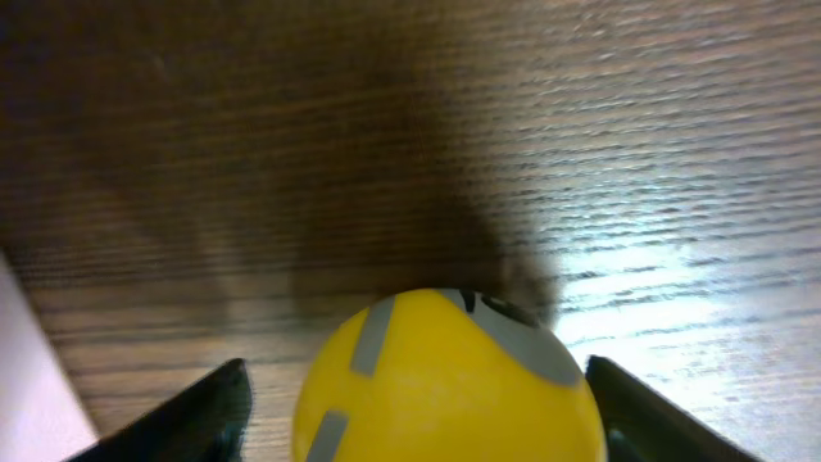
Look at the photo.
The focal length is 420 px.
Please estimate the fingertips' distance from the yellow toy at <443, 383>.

3.4 cm

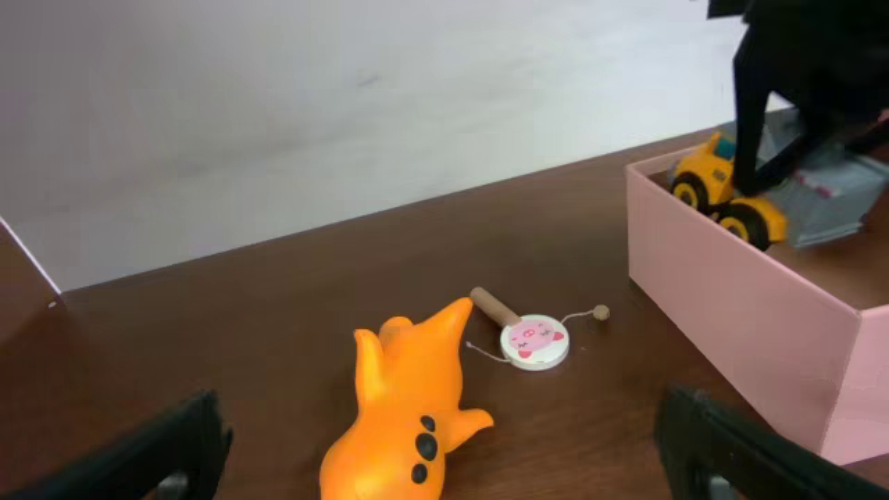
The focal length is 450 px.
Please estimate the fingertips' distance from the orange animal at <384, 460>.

13.6 cm

